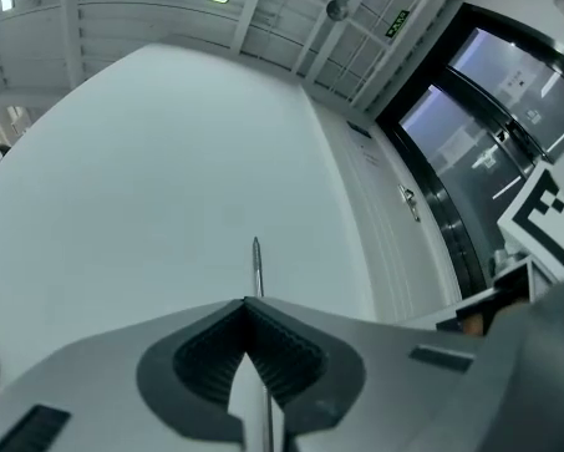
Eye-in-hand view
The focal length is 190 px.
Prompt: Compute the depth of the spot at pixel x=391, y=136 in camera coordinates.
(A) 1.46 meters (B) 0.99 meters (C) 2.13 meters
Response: (C)

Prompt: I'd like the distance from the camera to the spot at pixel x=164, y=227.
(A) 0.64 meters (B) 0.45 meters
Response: (B)

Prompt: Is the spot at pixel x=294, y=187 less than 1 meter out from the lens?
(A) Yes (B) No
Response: (A)

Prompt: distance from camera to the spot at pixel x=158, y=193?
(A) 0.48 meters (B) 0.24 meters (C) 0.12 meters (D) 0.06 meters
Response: (A)

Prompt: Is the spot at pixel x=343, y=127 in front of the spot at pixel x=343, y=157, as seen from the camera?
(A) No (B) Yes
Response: (A)

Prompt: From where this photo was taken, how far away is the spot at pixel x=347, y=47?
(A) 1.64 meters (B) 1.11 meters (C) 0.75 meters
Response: (A)

